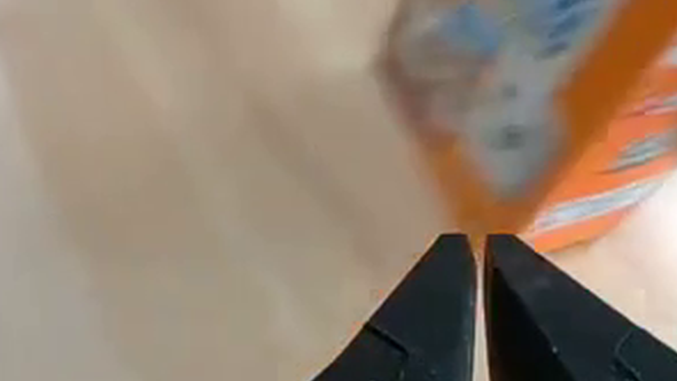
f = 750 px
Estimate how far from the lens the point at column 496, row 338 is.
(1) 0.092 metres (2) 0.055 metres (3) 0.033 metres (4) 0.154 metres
1
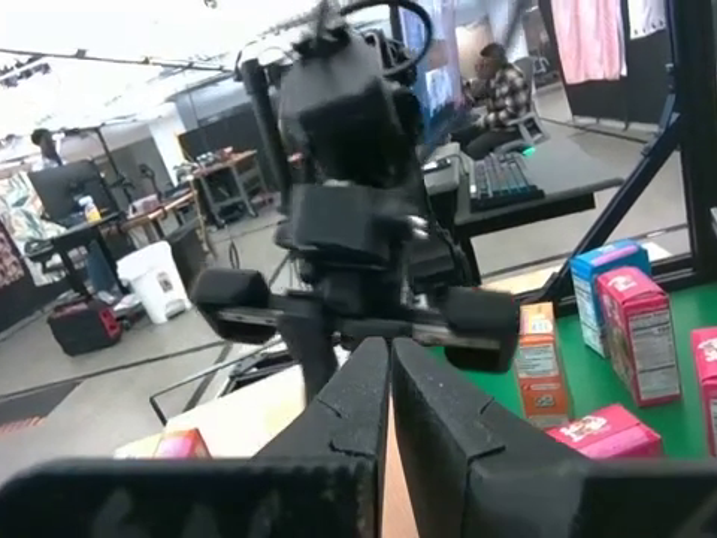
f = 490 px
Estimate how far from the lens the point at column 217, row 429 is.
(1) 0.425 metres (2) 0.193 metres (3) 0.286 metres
1
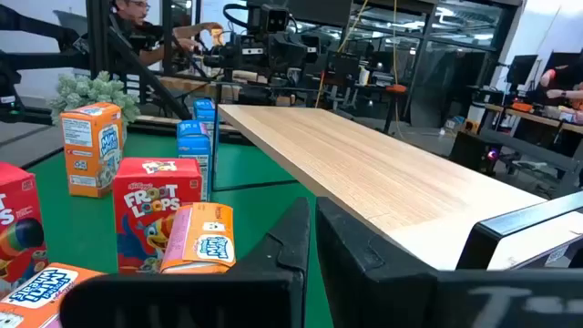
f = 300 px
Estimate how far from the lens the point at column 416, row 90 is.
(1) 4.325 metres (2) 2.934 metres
1
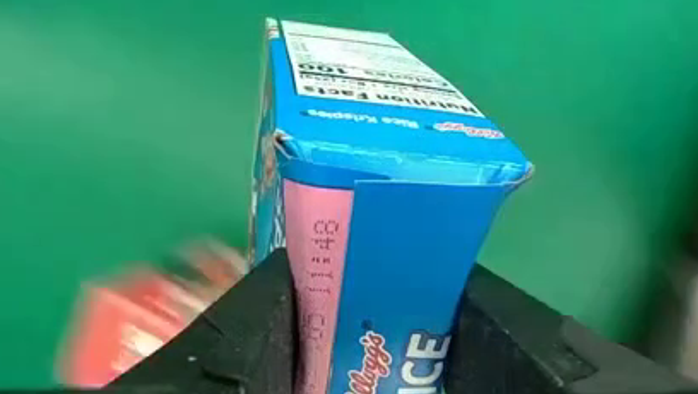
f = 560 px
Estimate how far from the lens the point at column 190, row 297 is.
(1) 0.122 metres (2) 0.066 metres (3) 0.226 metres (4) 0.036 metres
3
